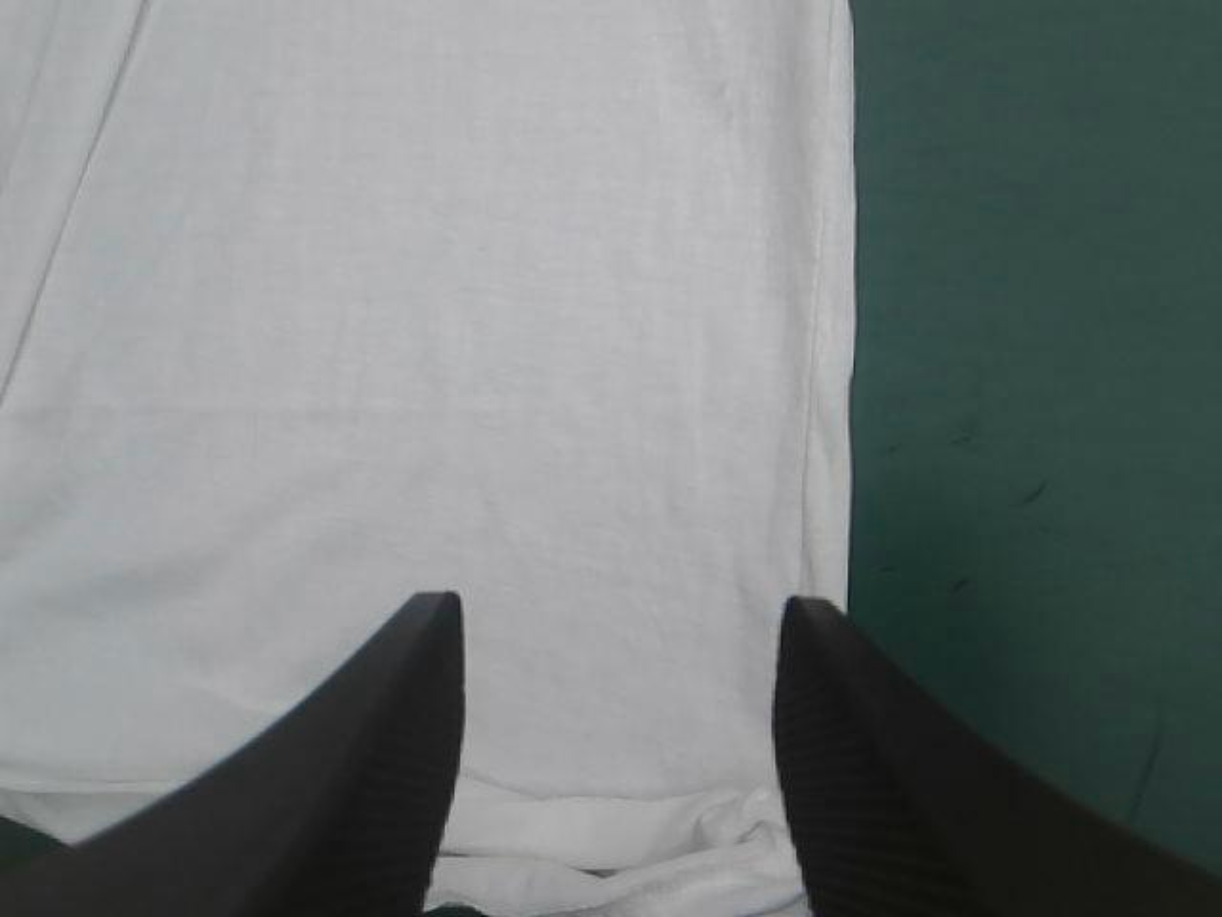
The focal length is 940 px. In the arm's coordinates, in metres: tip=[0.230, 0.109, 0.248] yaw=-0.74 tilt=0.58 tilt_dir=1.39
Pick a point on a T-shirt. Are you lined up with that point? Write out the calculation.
T-shirt: at (422, 344)
Where the gripper would land: (795, 591)
Offset right in the image ≈ -0.122 m
Offset up in the image ≈ 0.078 m
Image right, in the arm's axes = (cos(yaw), sin(yaw)) = (cos(-0.74), sin(-0.74)) = (0.738, -0.674)
Image up, in the arm's axes = (-sin(yaw), cos(yaw)) = (0.674, 0.738)
Move = offset right × image right + offset up × image up = -0.122 × (0.738, -0.674) + 0.078 × (0.674, 0.738) = (-0.037, 0.140) m
Target = tip + move = (0.230, 0.109) + (-0.037, 0.140) = (0.193, 0.249) m
Distance to move = √((-0.037)² + 0.140²) = 0.145 m
Lined up (within 0.02 m)? 0.145 ≥ 0.02, so no
